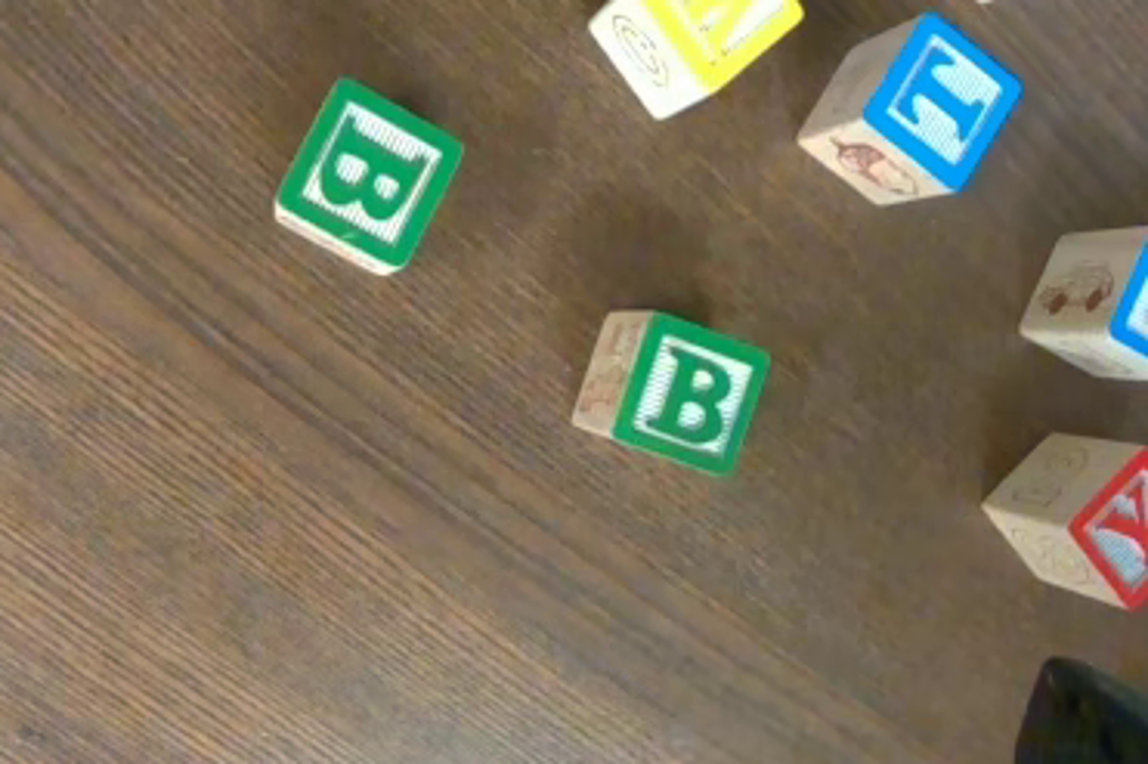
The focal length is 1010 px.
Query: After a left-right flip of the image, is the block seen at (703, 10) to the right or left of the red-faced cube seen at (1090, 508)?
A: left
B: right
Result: B
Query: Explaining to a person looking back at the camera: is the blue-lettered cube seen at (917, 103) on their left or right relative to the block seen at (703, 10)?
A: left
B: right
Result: A
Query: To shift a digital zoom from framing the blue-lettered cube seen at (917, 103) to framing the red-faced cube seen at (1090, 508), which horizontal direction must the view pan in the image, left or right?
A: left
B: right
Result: B
